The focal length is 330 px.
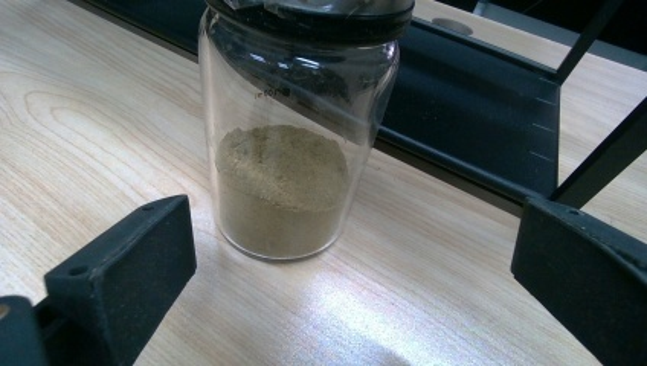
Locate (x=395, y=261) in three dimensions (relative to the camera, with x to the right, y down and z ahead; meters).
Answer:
(0.020, 0.022, 0.092)

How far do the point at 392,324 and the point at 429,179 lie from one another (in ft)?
0.188

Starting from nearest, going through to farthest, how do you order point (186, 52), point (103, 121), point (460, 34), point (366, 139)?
1. point (366, 139)
2. point (103, 121)
3. point (186, 52)
4. point (460, 34)

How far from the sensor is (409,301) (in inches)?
3.32

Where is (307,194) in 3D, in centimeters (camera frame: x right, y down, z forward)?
(-0.3, 0.2, 6.7)

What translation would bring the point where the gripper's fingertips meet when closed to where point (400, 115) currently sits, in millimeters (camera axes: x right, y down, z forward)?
(22, -35, 18)

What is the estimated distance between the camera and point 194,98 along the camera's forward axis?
13.1cm

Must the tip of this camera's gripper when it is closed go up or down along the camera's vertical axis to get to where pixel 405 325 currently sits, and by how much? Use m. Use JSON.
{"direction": "down", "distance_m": 0.026}

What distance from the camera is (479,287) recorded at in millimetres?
90

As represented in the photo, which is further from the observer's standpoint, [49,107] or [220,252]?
[49,107]

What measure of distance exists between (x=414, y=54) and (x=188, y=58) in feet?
0.376

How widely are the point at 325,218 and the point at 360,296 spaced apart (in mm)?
23

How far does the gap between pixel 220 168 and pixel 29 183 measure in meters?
0.064

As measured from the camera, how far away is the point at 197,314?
74 millimetres

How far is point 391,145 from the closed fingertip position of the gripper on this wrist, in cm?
3.3

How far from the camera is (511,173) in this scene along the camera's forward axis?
11.6 centimetres

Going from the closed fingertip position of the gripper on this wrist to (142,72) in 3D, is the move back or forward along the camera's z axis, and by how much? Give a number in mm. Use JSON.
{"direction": "forward", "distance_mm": 27}

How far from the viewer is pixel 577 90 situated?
0.201 meters

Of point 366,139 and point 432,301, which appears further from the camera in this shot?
point 432,301

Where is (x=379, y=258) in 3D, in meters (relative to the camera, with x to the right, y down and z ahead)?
(0.016, 0.021, 0.092)

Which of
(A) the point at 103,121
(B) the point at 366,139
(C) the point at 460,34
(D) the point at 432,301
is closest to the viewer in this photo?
(B) the point at 366,139

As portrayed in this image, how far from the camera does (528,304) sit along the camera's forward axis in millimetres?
89

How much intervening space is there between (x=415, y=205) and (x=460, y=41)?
0.140m

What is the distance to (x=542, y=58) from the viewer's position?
240mm

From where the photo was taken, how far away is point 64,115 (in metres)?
0.113
